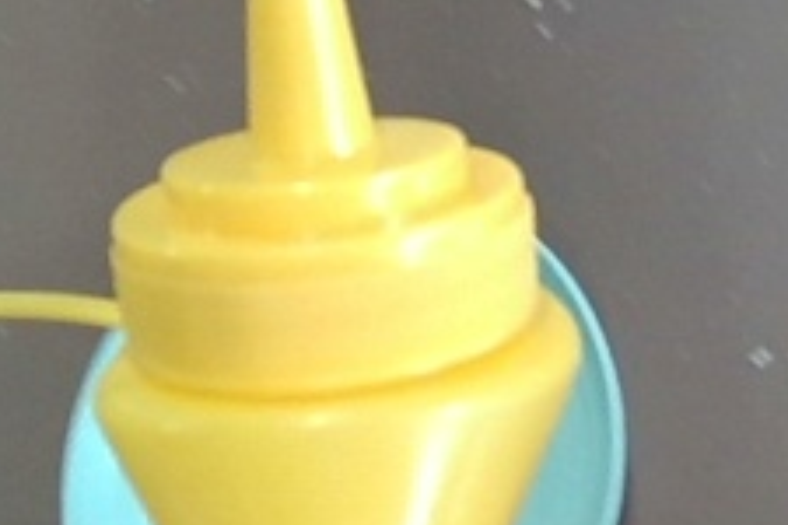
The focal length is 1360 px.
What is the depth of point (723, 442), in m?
0.426
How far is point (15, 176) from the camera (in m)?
0.552
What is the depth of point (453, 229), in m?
0.121
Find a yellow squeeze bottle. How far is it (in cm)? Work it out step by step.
Position in the image: (330, 397)
Edge pixels: (99, 414), (513, 520)
Size in pixels = √((513 − 99)² + (520 − 414)²) = 427 px
Real size ≈ 4.0 cm
Distance = focal length × real size ÷ size in pixels = 1360 × 4.0 ÷ 427 = 12.7 cm
